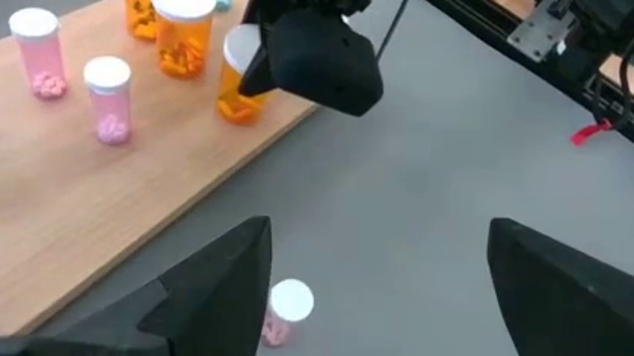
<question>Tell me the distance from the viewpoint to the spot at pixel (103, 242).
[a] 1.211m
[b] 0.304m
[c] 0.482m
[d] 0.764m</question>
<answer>b</answer>
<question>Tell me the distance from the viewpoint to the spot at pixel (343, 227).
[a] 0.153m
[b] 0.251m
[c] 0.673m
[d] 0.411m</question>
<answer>d</answer>
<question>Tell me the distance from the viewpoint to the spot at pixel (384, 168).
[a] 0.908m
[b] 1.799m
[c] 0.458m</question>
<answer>c</answer>
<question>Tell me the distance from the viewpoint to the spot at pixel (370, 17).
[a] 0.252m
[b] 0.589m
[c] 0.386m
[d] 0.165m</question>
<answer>b</answer>
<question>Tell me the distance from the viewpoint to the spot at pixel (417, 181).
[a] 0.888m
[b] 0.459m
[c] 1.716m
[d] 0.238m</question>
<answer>b</answer>
